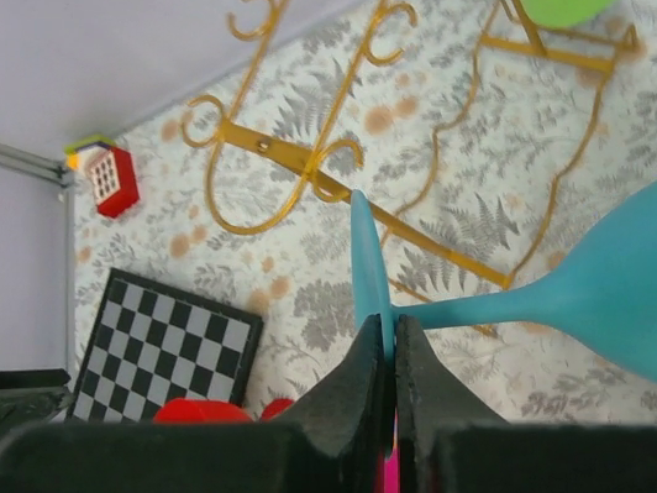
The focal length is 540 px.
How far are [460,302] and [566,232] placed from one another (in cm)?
43.3

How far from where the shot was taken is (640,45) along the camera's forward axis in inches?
20.71

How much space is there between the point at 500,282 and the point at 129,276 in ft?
1.876

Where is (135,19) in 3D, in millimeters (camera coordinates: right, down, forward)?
(-255, -304, 758)

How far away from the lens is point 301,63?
2.560 feet

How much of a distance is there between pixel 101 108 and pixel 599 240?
92.8cm

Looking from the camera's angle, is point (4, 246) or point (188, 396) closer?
point (188, 396)

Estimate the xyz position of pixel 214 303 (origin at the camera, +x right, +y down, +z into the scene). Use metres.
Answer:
(-0.151, 0.077, 0.744)

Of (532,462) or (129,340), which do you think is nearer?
(532,462)

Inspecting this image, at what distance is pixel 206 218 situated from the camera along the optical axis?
2.681 feet

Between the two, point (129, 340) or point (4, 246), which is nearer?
point (129, 340)

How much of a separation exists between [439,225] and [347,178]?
146 mm

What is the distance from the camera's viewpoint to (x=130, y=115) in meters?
0.950

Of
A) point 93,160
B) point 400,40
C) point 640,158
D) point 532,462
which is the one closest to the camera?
point 532,462

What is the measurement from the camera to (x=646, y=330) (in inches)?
5.31

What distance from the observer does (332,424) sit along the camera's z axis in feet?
0.247

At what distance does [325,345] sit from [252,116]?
1.191ft

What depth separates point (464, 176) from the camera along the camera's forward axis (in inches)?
23.78

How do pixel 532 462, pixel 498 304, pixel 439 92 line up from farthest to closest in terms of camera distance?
pixel 439 92 > pixel 498 304 > pixel 532 462

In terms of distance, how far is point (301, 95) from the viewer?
767 millimetres

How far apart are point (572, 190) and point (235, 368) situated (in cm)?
46.1

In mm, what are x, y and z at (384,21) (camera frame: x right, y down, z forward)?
(77, -299, 715)

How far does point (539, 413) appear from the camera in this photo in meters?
0.506
